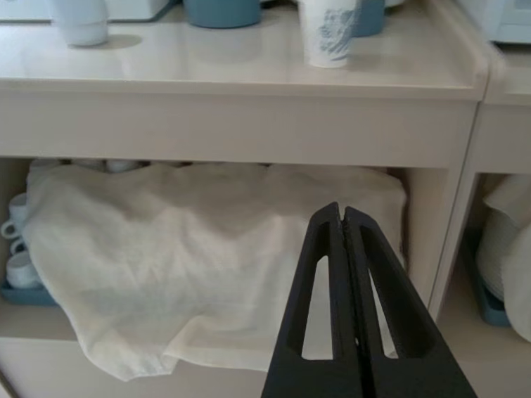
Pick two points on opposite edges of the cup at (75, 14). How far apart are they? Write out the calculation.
True size: about 7.0 cm
Endpoints: (50, 14), (107, 14)
Size in pixels = 107 - 50 = 57 px
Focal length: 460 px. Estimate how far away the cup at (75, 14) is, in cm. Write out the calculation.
Distance = focal length * true size / size in pixels = 460 * 7.0 / 57 = 56.5 cm
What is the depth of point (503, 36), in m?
0.585
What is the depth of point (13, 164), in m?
0.923
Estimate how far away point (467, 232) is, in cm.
100.2
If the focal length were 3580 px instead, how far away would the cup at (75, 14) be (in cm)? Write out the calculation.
Distance = focal length * true size / size in pixels = 3580 * 7.0 / 57 = 439.6 cm
